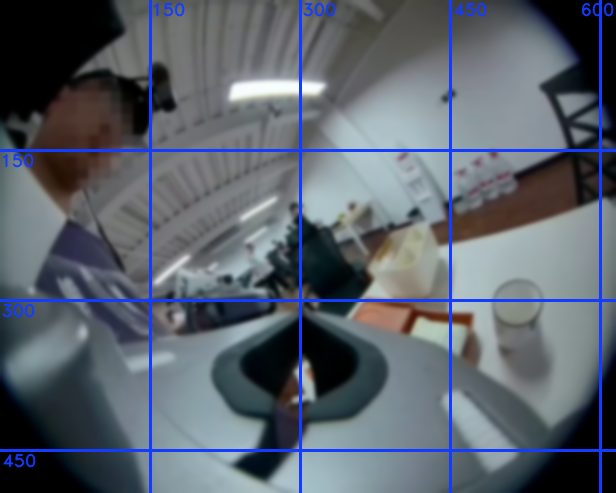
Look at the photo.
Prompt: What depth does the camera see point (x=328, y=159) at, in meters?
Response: 3.03

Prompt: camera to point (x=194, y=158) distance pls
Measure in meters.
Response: 1.87

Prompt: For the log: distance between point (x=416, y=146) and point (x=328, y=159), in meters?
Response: 1.88

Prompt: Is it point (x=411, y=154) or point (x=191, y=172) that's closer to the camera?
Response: point (x=411, y=154)

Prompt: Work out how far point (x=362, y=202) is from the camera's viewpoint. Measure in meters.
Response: 3.06

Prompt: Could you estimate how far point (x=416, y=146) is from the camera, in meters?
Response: 1.61

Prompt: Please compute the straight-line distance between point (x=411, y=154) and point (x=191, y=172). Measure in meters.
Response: 3.59

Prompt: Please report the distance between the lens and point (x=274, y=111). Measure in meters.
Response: 1.38

